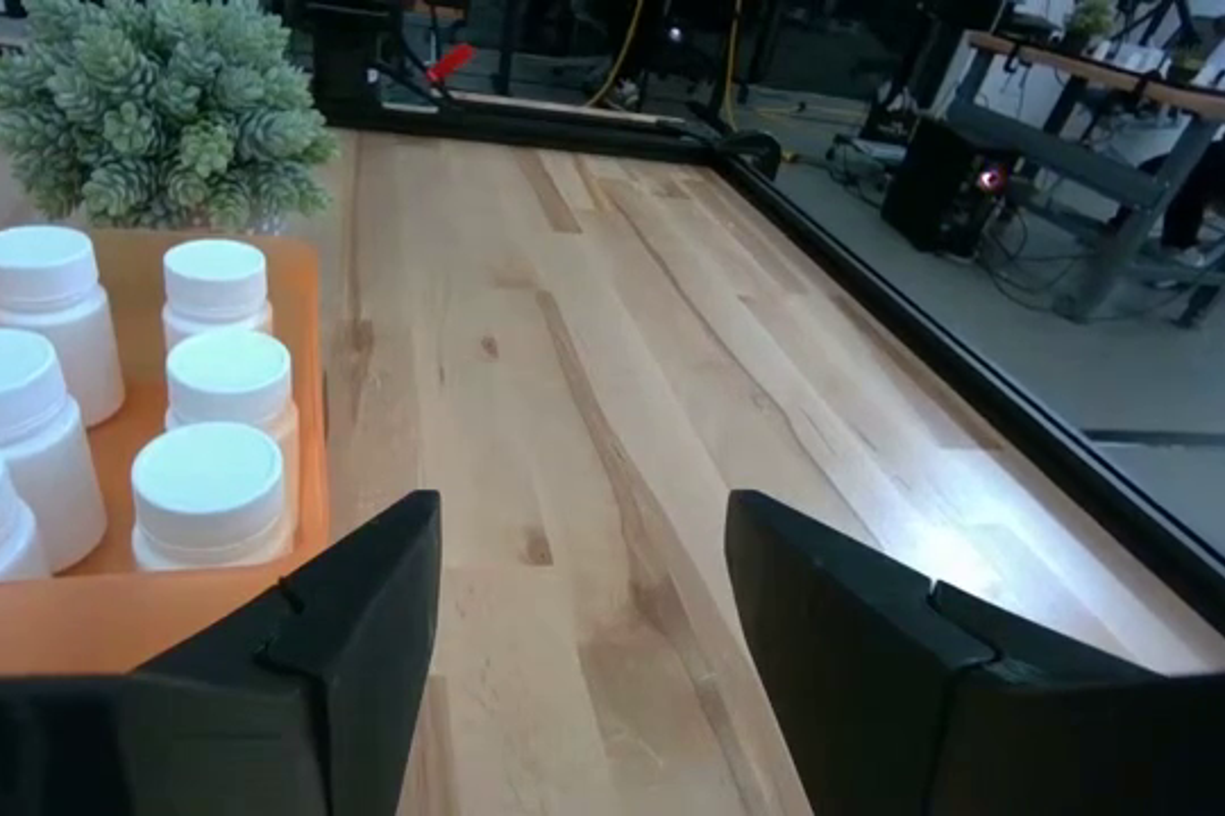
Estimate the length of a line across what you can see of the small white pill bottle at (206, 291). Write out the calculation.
True span ≈ 3.1 cm
Edges: (166, 297), (265, 284)
Span in the image = sqrt((265 - 166)^2 + (297 - 284)^2) = 100 px
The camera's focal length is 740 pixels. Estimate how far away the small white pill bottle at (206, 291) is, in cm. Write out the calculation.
Depth = focal length * true span / span in the image = 740 * 3.1 / 100 = 22.9 cm
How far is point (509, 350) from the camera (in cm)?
39.8
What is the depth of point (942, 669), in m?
0.06
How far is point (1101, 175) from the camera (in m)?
2.89
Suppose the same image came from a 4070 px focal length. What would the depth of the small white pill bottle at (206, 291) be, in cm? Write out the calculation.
Depth = focal length * true span / span in the image = 4070 * 3.1 / 100 = 126.2 cm
